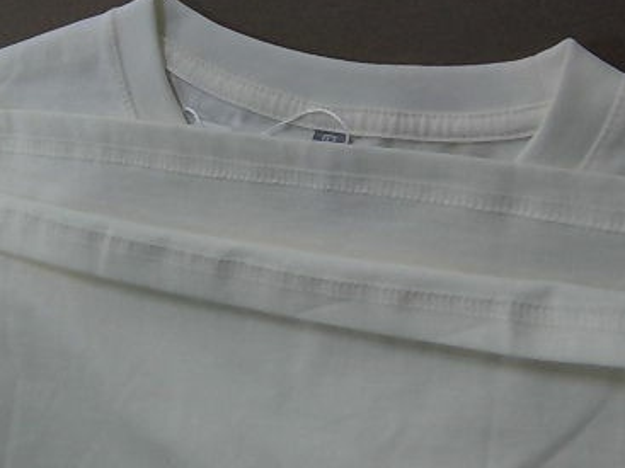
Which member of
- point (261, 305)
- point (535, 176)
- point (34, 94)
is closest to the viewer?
point (535, 176)

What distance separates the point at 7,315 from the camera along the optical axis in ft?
1.205

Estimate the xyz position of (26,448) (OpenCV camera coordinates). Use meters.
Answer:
(-0.130, 0.097, 0.372)

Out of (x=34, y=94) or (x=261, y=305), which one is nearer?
(x=261, y=305)

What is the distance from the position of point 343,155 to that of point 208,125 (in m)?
0.060

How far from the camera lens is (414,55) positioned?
29.3 centimetres

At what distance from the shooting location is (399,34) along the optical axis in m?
0.293

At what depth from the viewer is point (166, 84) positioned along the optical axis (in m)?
0.324

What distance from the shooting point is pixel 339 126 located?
0.996 ft

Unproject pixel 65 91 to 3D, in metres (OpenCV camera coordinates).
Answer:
(-0.106, -0.062, 0.340)

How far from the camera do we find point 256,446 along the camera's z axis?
331mm

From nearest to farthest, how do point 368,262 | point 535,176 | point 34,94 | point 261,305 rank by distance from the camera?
1. point 535,176
2. point 368,262
3. point 261,305
4. point 34,94

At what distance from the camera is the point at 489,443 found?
0.296 m

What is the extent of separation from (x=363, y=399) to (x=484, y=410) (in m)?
0.047

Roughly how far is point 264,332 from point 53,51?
5.95 inches

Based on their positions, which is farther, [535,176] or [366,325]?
[366,325]

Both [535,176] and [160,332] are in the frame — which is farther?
[160,332]

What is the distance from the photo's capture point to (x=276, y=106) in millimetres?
311

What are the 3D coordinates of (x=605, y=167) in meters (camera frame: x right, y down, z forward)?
(0.102, -0.023, 0.270)

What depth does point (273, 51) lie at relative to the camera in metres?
0.308

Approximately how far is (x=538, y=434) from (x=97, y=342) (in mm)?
189

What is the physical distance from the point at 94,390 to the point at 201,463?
0.059 meters

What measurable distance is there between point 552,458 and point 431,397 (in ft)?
0.158
